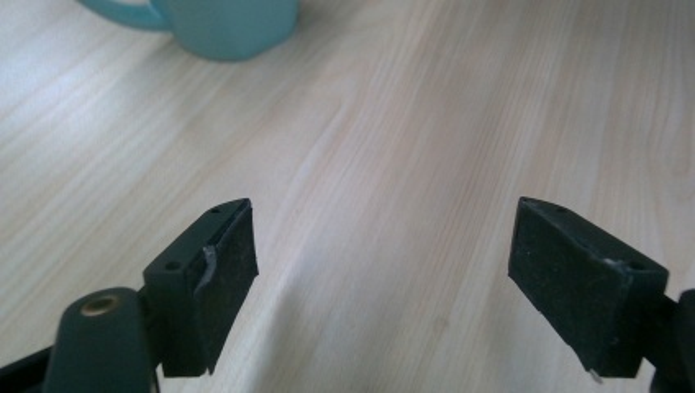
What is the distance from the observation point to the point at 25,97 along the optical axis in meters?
0.175

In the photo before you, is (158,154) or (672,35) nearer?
(158,154)

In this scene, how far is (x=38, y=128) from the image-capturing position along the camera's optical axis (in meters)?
0.167

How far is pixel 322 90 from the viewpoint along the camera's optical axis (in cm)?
18.3

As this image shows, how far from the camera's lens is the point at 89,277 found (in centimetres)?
13.7

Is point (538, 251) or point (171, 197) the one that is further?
point (171, 197)

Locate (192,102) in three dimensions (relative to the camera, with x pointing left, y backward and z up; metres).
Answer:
(0.077, -0.176, 0.047)

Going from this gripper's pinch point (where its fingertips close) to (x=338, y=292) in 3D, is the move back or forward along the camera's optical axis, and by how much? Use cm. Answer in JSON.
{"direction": "forward", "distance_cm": 2.4}

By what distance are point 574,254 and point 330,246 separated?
90mm

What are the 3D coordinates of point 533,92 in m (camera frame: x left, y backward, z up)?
(-0.098, -0.186, 0.055)

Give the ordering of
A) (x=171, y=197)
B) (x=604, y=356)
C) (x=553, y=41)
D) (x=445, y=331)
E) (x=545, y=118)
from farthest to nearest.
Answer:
1. (x=553, y=41)
2. (x=545, y=118)
3. (x=171, y=197)
4. (x=445, y=331)
5. (x=604, y=356)

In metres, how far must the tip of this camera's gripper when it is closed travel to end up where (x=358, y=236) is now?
0.036

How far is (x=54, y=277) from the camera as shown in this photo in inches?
5.38

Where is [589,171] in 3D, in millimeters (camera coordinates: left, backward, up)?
(-112, -164, 12)

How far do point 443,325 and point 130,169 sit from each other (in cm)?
14.8

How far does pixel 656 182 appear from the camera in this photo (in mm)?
161

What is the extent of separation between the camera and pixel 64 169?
15.7 cm

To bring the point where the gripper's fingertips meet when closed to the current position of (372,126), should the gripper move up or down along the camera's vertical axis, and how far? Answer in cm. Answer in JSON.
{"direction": "up", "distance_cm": 4.1}

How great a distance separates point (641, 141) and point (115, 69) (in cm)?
26.8

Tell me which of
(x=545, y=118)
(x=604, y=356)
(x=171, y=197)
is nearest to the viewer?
(x=604, y=356)

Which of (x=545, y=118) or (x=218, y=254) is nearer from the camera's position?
(x=218, y=254)

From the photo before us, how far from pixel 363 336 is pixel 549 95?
155 millimetres

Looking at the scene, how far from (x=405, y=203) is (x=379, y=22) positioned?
0.388 ft

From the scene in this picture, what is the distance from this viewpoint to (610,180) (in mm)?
162

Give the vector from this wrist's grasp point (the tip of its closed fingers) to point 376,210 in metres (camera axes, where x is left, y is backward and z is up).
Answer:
(-0.003, -0.040, 0.002)

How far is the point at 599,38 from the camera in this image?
205mm

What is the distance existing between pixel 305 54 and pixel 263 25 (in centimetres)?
2.7
